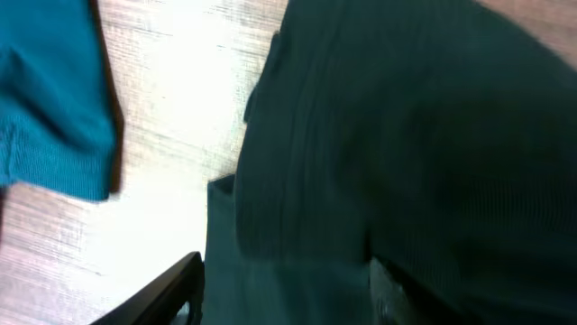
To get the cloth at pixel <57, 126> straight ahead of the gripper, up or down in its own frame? To aim directly at the cloth at pixel <57, 126>, the end effector must shift, in its own frame, up.
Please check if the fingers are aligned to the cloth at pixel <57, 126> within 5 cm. No.
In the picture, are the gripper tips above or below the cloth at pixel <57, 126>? The gripper tips appear below the cloth at pixel <57, 126> in the picture.
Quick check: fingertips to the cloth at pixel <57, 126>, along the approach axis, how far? The approach depth from the fingertips to the cloth at pixel <57, 126> is about 5.8 cm.
